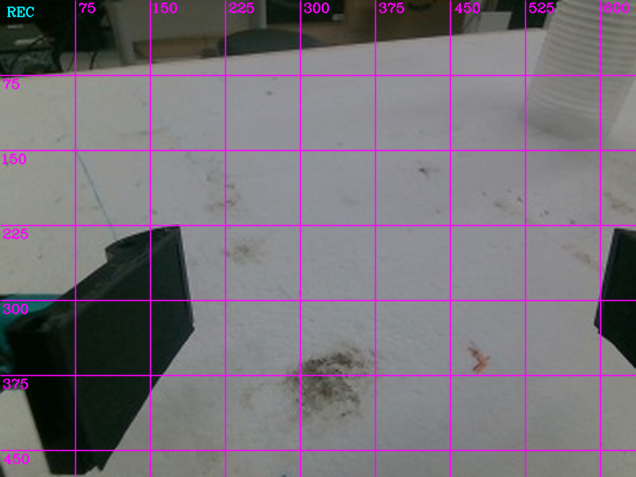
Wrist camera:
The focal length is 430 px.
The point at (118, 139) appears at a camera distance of 27.3 centimeters.
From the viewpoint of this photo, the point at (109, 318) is 7.0 centimeters away.
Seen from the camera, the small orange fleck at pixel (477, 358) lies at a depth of 15.2 centimeters.
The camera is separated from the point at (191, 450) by 12.5 centimeters.
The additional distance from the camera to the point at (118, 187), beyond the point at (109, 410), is 16.2 centimeters.
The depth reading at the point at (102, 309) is 6.8 centimeters.
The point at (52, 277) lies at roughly 17.8 centimeters from the camera.
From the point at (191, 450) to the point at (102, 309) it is 7.5 centimeters.
